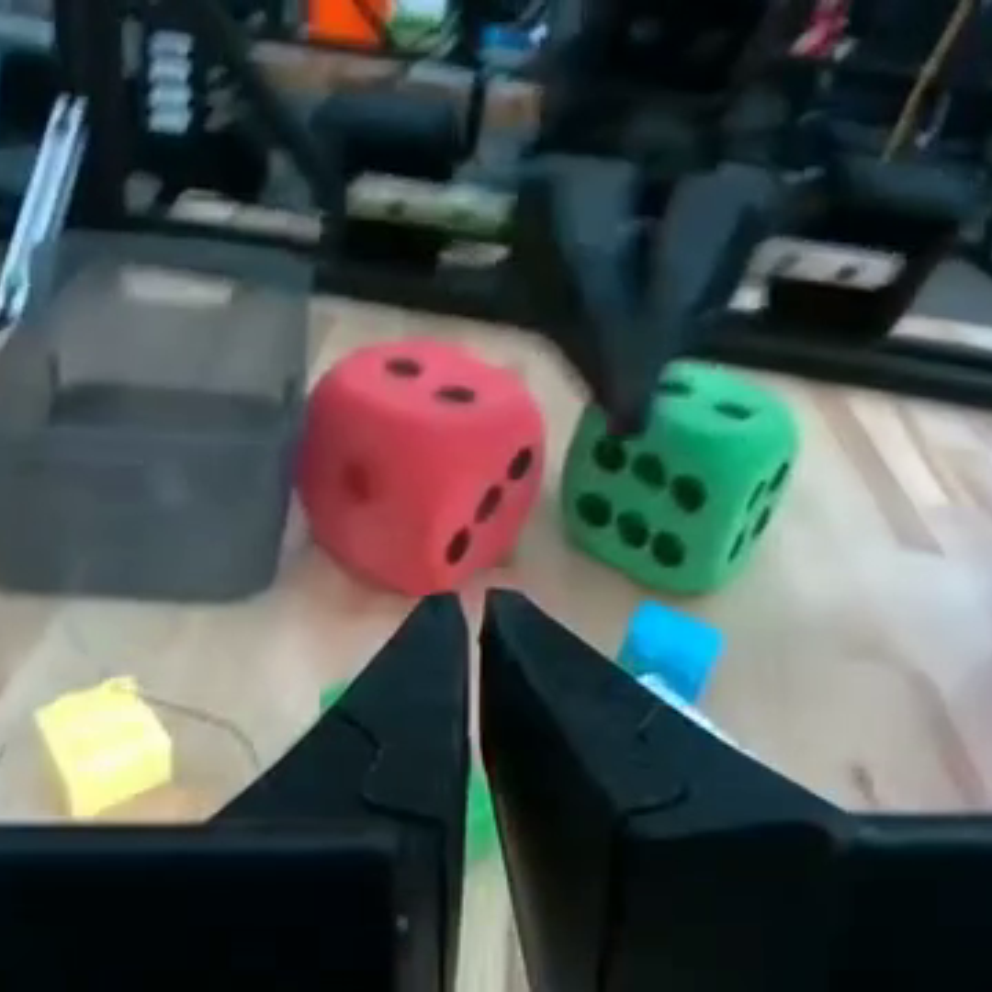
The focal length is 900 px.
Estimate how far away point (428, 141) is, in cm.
26.2
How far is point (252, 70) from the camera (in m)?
0.562
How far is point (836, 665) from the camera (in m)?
0.372
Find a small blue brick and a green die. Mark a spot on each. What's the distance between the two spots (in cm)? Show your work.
Small blue brick: pixel (673, 646), depth ≈ 32.3 cm
Green die: pixel (673, 491), depth ≈ 37.4 cm
Difference across the image ≈ 5.7 cm
Depth difference = 37.4 - 32.3 = 5.1 cm
Straight-line distance = sqrt(difference across the image^2 + depth difference^2) = sqrt(5.7^2 + 5.1^2) = 7.6 cm
